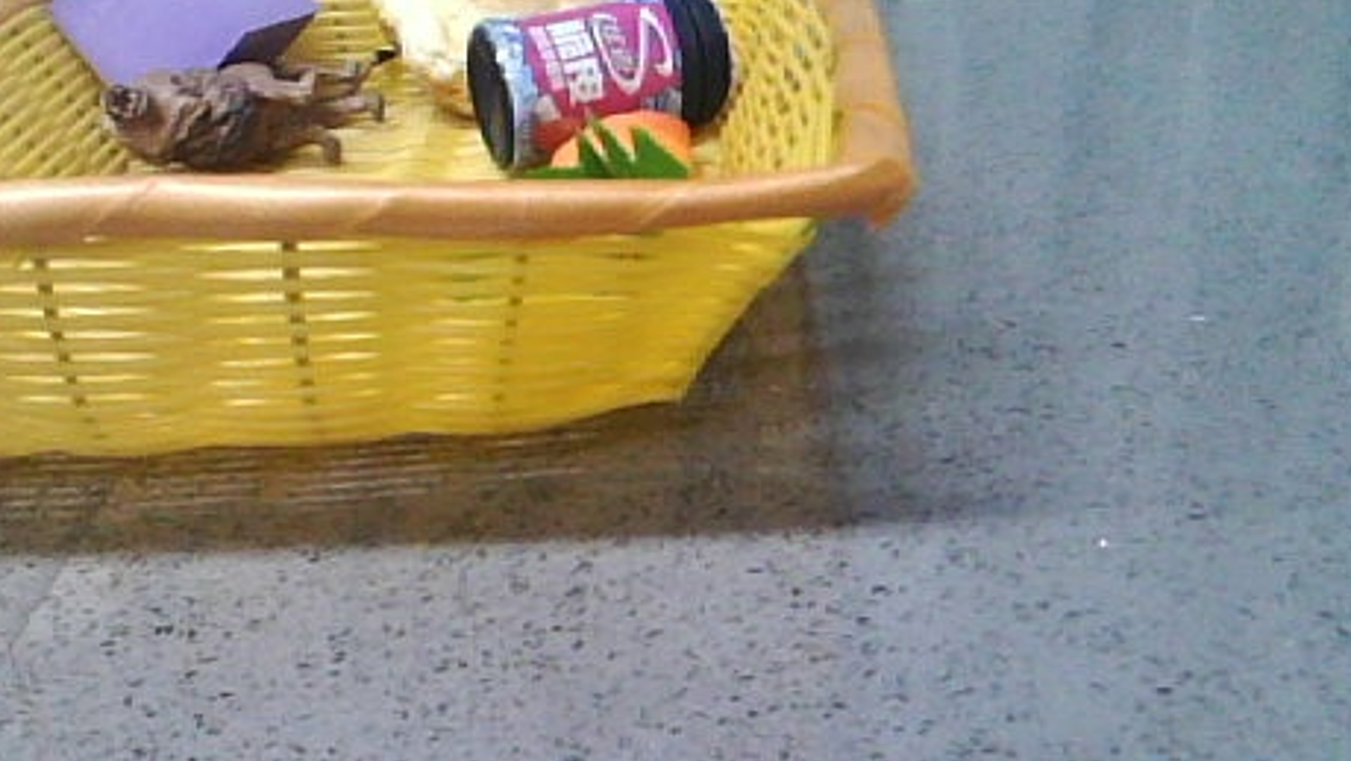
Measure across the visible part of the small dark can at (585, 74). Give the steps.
Actual size: about 8.6 cm
Edges: (475, 102), (729, 39)
Size in pixels = sqrt((729 - 475)^2 + (102 - 39)^2) = 262 px
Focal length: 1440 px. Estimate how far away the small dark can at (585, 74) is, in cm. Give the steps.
Distance from the camera = focal length * actual size / size in pixels = 1440 * 8.6 / 262 = 47.3 cm
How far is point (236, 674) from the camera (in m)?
0.267
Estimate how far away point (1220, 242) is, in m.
0.404
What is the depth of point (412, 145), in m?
0.536
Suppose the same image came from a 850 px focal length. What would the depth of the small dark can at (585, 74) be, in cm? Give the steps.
Distance from the camera = focal length * actual size / size in pixels = 850 * 8.6 / 262 = 27.9 cm
